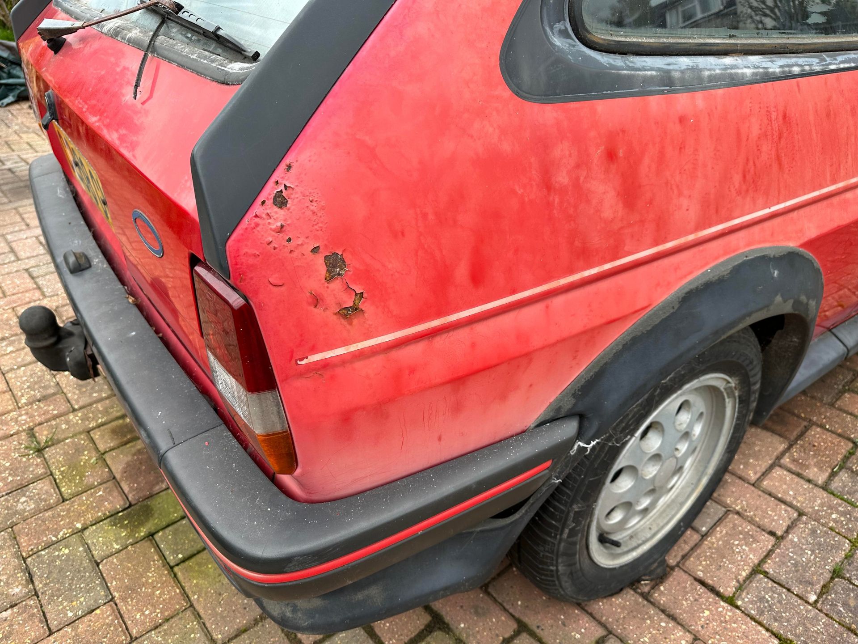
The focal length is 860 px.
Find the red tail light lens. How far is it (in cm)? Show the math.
Position in the image: (242, 368)
Edge pixels: (201, 264), (285, 473)
Apparent size = √((285 − 201)² + (473 − 264)²) = 225 px
Actual size ≈ 31.7 cm
Depth = focal length × actual size ÷ apparent size = 860 × 31.7 ÷ 225 = 121.2 cm
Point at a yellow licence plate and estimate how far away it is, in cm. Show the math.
Position in the image: (84, 172)
Edge pixels: (55, 123), (112, 224)
Apparent size = √((112 − 55)² + (224 − 123)²) = 116 px
Actual size ≈ 23.6 cm
Depth = focal length × actual size ÷ apparent size = 860 × 23.6 ÷ 116 = 175.0 cm
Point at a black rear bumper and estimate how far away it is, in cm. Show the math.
Position in the image: (257, 507)
Edge pixels: (30, 181), (472, 585)
Apparent size = √((472 − 30)² + (585 − 181)²) = 599 px
Actual size ≈ 94.1 cm
Depth = focal length × actual size ÷ apparent size = 860 × 94.1 ÷ 599 = 135.1 cm
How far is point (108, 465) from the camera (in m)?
2.198
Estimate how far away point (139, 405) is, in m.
1.470
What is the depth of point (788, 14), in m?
1.524
